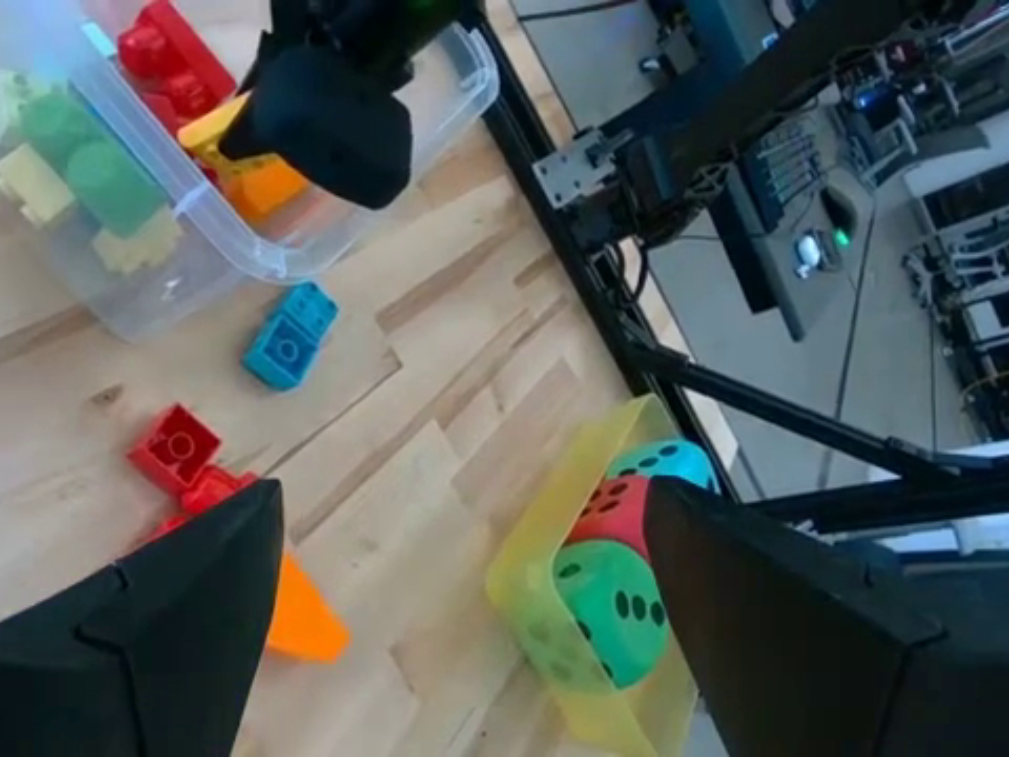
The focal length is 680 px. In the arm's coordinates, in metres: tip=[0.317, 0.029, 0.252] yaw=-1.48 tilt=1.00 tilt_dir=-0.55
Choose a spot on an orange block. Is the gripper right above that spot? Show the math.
Orange block: at (307, 631)
Where the gripper would land: (18, 604)
Error right in the image ~ 0.130 m
Error up in the image ~ -0.008 m
Image right, in the arm's axes = (cos(yaw), sin(yaw)) = (cos(-1.48), sin(-1.48)) = (0.091, -0.996)
Image up, in the arm's axes = (-sin(yaw), cos(yaw)) = (0.996, 0.091)
Move = error right * image right + error up * image up = 0.130 * (0.091, -0.996) + (-0.008) * (0.996, 0.091) = (0.004, -0.130) m
Goal = tip + move = (0.317, 0.029) + (0.004, -0.130) = (0.321, -0.101) m
Distance to move = sqrt(0.004**2 + (-0.130)**2) = 0.130 m
Lined up (within 0.02 m)? 0.130 >= 0.02, so no
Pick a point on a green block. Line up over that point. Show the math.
Green block: at (602, 575)
Where the gripper would land: (18, 604)
Error right in the image ~ 0.344 m
Error up in the image ~ 0.034 m
Image right, in the arm's axes = (cos(yaw), sin(yaw)) = (cos(-1.48), sin(-1.48)) = (0.091, -0.996)
Image up, in the arm's axes = (-sin(yaw), cos(yaw)) = (0.996, 0.091)
Move = error right * image right + error up * image up = 0.344 * (0.091, -0.996) + 0.034 * (0.996, 0.091) = (0.065, -0.340) m
Goal = tip + move = (0.317, 0.029) + (0.065, -0.340) = (0.382, -0.311) m
Distance to move = sqrt(0.065**2 + (-0.340)**2) = 0.346 m
Lined up before moving (within 0.02 m)? 0.346 >= 0.02, so no
